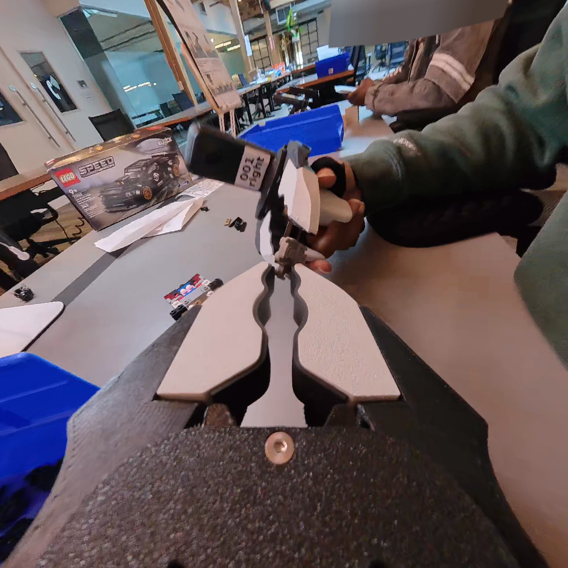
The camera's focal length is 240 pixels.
### Which has more distance from the camera: pixel (322, 378) or pixel (69, 113)?
(a) pixel (69, 113)
(b) pixel (322, 378)
a

### Pick the nearer of pixel (521, 327) and pixel (280, 293).
(a) pixel (280, 293)
(b) pixel (521, 327)
b

### How far does the camera sit from pixel (24, 189)?
(a) 89.9 in
(b) 52.7 in
b

### Report the depth value at pixel (33, 79).
(a) 148.3 in
(b) 102.5 in
a

### From where this photo was taken, how far away is pixel (10, 497)?
(a) 67.4 in
(b) 30.8 in
(c) 6.4 in
(d) 14.0 in
c

### Please give distance of pixel (280, 293) from pixel (521, 327).
(a) 15.5 in
(b) 8.1 in
b

### Based on this photo, what's the distance between pixel (69, 113) and pixel (33, 79)?
(a) 12.7 in
(b) 20.7 in
b

